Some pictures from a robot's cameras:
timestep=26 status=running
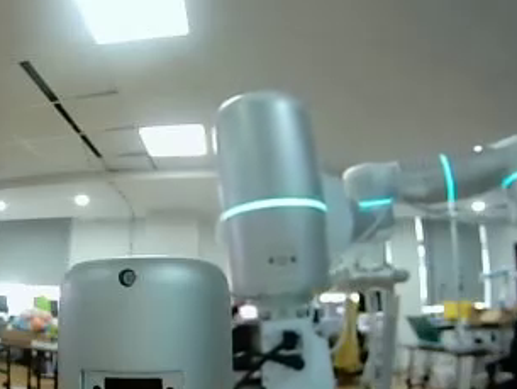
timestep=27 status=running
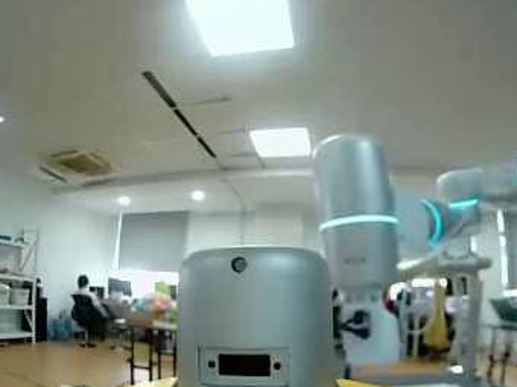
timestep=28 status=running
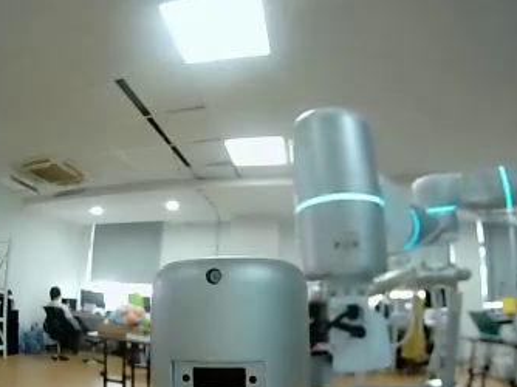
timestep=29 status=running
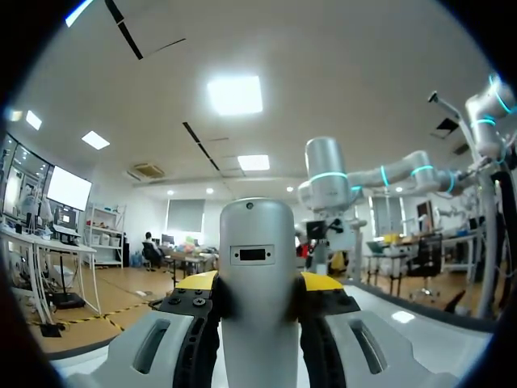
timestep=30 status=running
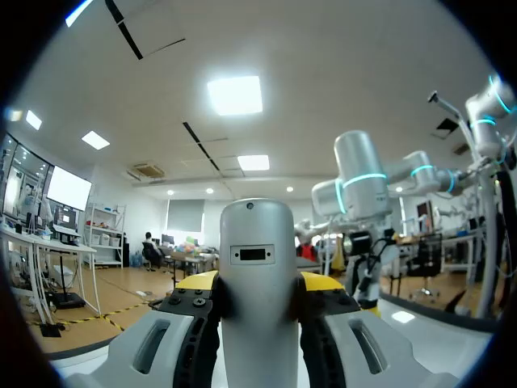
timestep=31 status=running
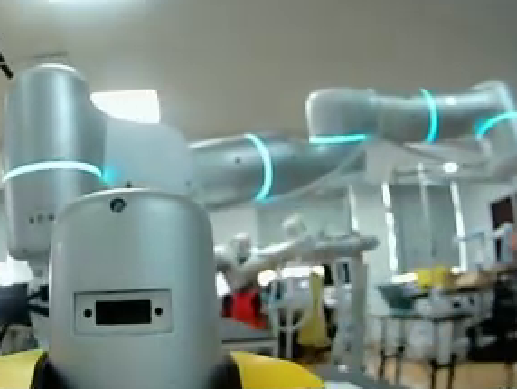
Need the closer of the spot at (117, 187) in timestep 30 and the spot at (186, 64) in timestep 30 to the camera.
the spot at (186, 64) in timestep 30
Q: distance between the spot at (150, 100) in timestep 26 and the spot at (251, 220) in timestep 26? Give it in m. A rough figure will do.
2.8 m
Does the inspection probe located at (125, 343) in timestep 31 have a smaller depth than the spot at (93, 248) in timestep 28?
yes
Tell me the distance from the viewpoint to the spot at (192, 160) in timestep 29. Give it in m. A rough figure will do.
3.4 m
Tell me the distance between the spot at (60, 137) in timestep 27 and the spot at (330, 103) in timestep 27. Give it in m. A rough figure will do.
3.0 m
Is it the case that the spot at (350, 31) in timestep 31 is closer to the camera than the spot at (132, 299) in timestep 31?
no
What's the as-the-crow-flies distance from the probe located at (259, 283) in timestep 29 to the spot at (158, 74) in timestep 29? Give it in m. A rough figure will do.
2.3 m
